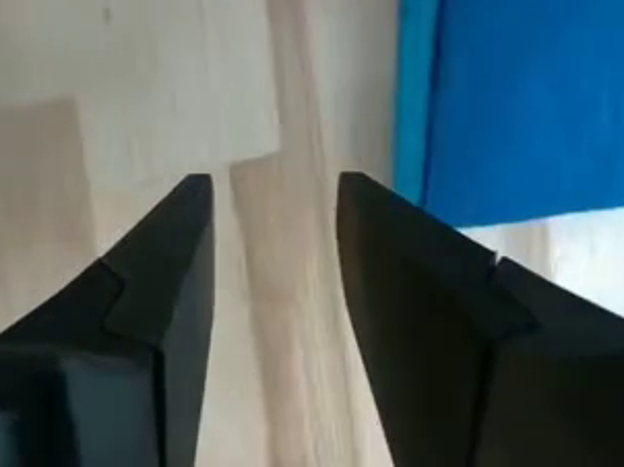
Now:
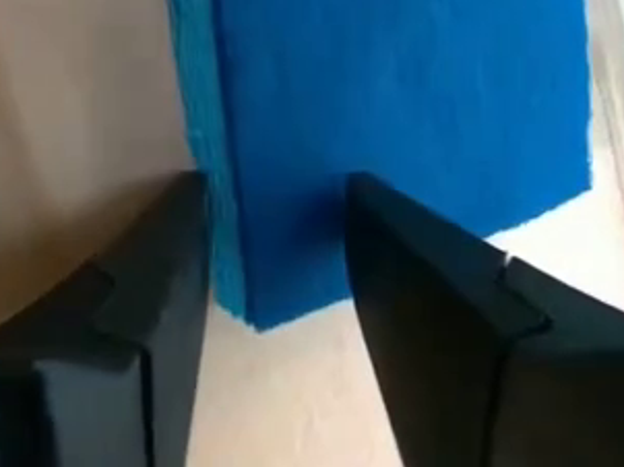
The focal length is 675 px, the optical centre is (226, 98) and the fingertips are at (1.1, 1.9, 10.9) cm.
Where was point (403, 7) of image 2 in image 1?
[566, 33]
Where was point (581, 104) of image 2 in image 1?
out of view
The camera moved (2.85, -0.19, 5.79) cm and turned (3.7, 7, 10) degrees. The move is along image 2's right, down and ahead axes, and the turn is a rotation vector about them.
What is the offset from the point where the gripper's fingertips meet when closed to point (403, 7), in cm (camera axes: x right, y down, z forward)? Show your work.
Match in image 1: (566, 33)
Lens distortion: small
Corrected for the turn = (566, 33) rotated by (-3.7, -7, -10) degrees = (455, 31)
Shift in x = 455 - 403 = 52 px
Pixels from centre = 455 - 226 = 229 px
Depth = (focal length * move right - pixels from centre * move ahead) / shift = (675 * 2.85 - 229 * 5.79) / 52 = (1923.75 - 1325.91) / 52 = 597.84 / 52 = 11.5 cm
Right of the camera = (x - centre x) * depth / focal length = (403 - 226) * 11.5 / 675 = 3.0 cm
Down from the camera = (y - centre y) * depth / focal length = (7 - 98) * 11.5 / 675 = -1.6 cm
From the fingertips = (right, down, depth) - fingertips = (3.0, -1.6, 11.5) - (1.1, 1.9, 10.9) = (1.9, -3.5, 0.6) cm
Is that point where the fingertips would close? no
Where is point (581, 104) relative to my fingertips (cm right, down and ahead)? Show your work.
Match in image 1: out of view, so can't triangulate
Depth: about 15.1 cm
Right of the camera = (x - centre x) * depth / focal length = (581 - 226) * 15.1 / 675 = 7.9 cm
Down from the camera = (y - centre y) * depth / focal length = (104 - 98) * 15.1 / 675 = 0.1 cm
From the fingertips = (right, down, depth) - fingertips = (7.9, 0.1, 15.1) - (1.1, 1.9, 10.9) = (6.8, -1.8, 4.2) cm
Is that point where the fingertips would close? no
